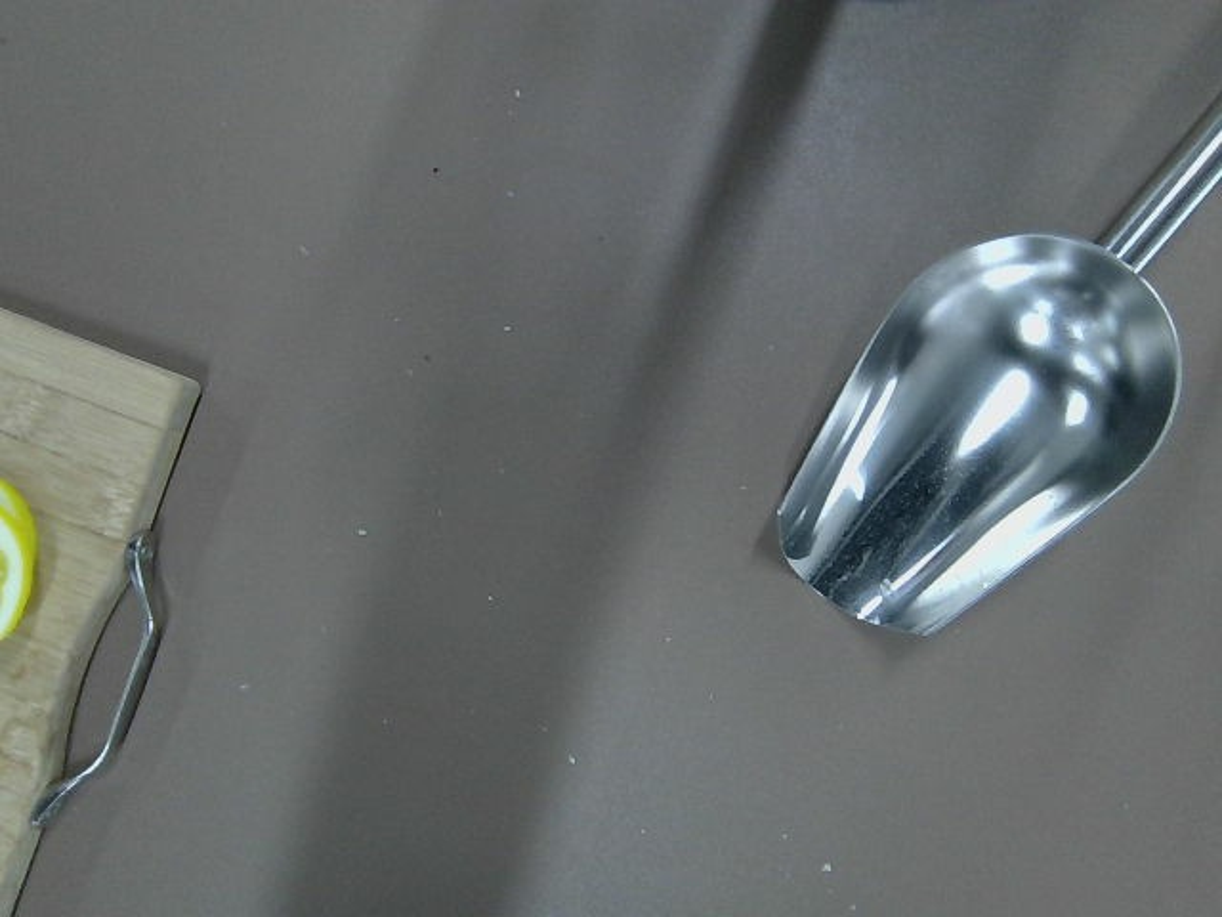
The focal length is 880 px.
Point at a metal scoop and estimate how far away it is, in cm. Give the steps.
Pixel: (1012, 392)
Opposite edges: (949, 258), (1124, 483)
Apparent size = √((1124 − 949)² + (483 − 258)²) = 285 px
Physical size ≈ 9.6 cm
Depth = focal length × physical size ÷ apparent size = 880 × 9.6 ÷ 285 = 29.6 cm
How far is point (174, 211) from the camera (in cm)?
34.7
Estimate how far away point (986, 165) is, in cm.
33.6
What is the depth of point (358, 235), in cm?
34.4
